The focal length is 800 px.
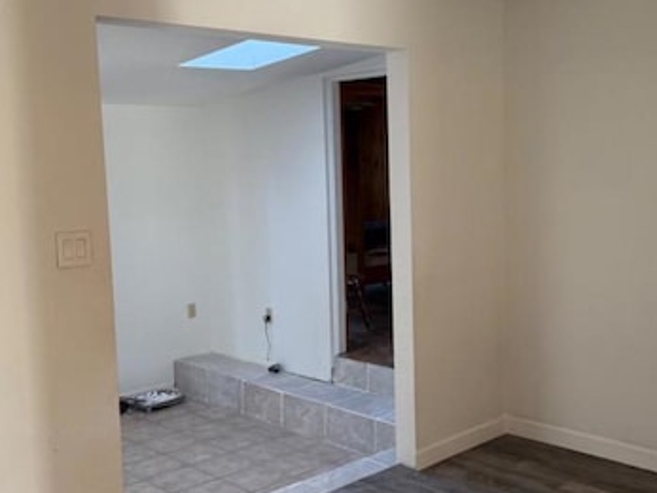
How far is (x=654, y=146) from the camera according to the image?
3.65m

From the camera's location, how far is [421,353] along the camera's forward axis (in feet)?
12.9

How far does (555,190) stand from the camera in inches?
160

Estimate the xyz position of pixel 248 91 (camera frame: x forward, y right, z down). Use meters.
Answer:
(6.04, -0.59, -1.16)

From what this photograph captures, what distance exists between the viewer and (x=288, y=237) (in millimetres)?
5841

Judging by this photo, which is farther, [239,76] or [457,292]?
[239,76]

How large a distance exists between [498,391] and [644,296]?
1016mm

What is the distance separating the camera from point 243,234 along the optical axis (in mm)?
6278

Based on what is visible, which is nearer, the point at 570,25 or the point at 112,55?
the point at 570,25

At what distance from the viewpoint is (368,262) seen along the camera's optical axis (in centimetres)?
745

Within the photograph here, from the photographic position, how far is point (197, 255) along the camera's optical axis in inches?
256

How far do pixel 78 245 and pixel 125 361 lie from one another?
3.68 m

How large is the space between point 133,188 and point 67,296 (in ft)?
11.6

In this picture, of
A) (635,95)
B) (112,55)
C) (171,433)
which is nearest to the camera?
(635,95)

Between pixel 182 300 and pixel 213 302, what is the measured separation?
24cm

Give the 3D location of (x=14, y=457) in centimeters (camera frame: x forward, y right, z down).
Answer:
(264, -101, 68)

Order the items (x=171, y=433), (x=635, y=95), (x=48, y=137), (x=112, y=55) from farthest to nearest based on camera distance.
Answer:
1. (x=171, y=433)
2. (x=112, y=55)
3. (x=635, y=95)
4. (x=48, y=137)

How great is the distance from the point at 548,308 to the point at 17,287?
104 inches

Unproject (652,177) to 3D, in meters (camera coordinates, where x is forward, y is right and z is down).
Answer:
(3.67, 1.50, -0.32)

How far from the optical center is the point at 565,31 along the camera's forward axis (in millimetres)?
3922

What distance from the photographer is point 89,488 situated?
111 inches

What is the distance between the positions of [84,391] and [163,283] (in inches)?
143
